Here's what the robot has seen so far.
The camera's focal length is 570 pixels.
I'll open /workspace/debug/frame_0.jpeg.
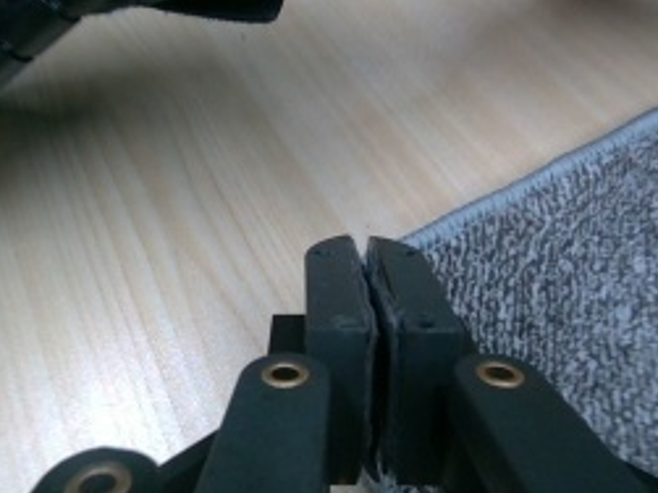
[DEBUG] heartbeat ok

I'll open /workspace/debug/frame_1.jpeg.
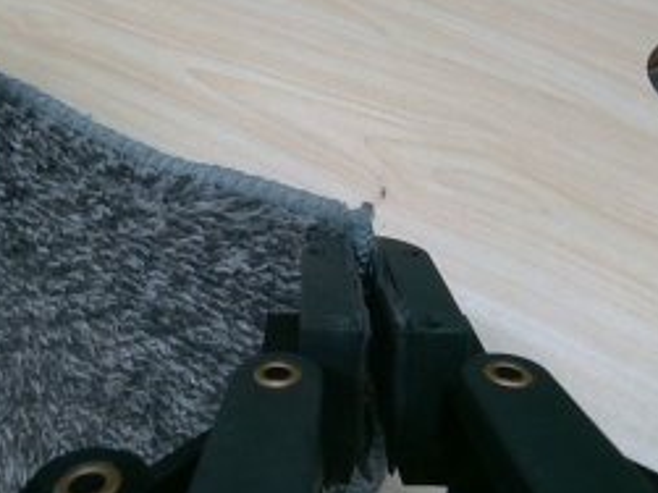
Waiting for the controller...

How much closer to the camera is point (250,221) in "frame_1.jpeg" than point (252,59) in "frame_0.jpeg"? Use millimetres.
77
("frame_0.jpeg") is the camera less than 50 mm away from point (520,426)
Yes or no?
no
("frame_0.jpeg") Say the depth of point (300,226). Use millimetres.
148
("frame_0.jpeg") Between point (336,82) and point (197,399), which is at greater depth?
point (336,82)
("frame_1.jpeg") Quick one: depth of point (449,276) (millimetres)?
166
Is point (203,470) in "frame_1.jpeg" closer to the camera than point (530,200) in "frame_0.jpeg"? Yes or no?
yes
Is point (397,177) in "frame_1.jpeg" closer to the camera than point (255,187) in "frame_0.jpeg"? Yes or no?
no
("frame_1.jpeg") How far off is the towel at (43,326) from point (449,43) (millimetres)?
174
